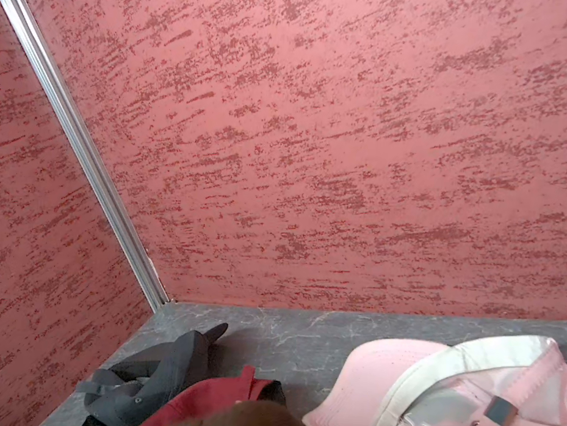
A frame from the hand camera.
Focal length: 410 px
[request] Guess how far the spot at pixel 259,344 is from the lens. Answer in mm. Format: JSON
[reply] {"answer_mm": 693}
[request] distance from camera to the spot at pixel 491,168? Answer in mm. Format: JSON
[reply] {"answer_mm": 507}
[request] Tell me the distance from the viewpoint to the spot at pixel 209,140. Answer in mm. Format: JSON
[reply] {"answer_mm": 700}
